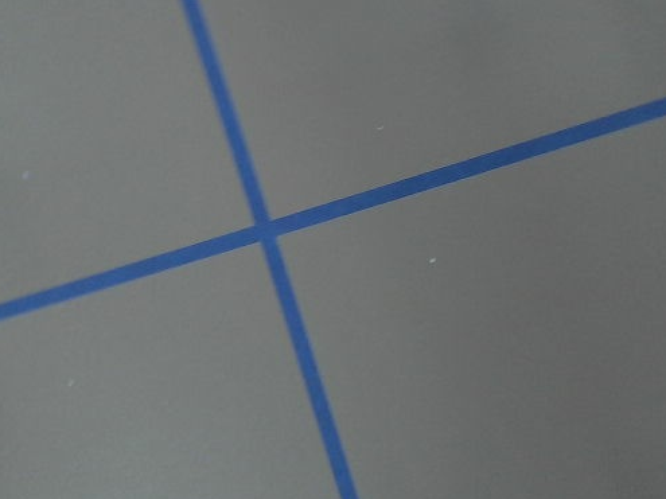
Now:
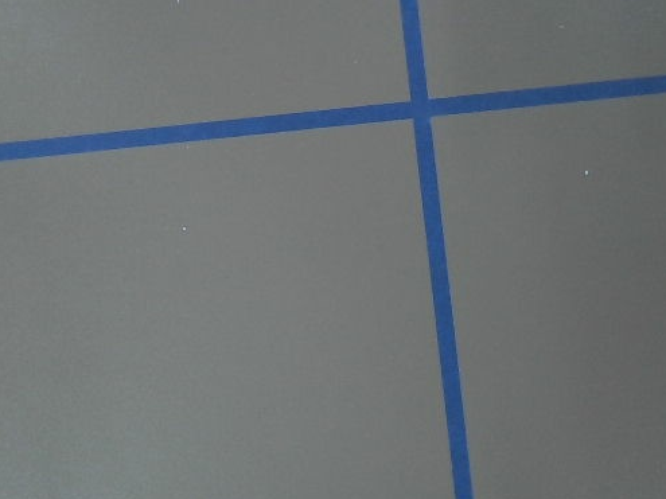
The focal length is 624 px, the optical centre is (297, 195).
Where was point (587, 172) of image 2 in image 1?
[432, 259]
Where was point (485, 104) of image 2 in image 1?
[323, 214]
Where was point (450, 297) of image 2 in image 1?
[327, 402]
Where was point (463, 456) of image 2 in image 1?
out of view
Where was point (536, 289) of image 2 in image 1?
[406, 379]
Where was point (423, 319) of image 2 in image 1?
[306, 427]
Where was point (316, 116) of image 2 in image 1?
[171, 256]
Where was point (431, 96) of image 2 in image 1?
[272, 217]
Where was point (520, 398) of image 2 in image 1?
[412, 486]
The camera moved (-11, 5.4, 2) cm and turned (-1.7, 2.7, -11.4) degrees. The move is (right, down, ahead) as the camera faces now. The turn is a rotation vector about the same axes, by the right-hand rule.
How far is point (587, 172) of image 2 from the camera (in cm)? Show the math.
In image 1: (432, 259)
Lens distortion: small
Without the rotation = (432, 259) rotated by (1.7, -2.7, 11.4) degrees = (388, 262)
Disparity in x = 388 - 587 = -199 px
Pixels from centre = 388 - 297 = 91 px
Depth = (focal length * move right - pixels from centre * move ahead) / disparity = (624 * (-11) - 91 * 2) / (-199) = (-6864 - 182) / (-199) = -7046 / (-199) = 35.4 cm
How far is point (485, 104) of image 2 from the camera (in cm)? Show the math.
In image 1: (323, 214)
Lens distortion: small
Without the rotation = (323, 214) rotated by (1.7, -2.7, 11.4) degrees = (291, 197)
Disparity in x = 291 - 485 = -194 px
Pixels from centre = 291 - 297 = -6 px
Depth = (focal length * move right - pixels from centre * move ahead) / disparity = (624 * (-11) - (-6) * 2) / (-194) = (-6864 - (-12)) / (-194) = -6852 / (-194) = 35.3 cm
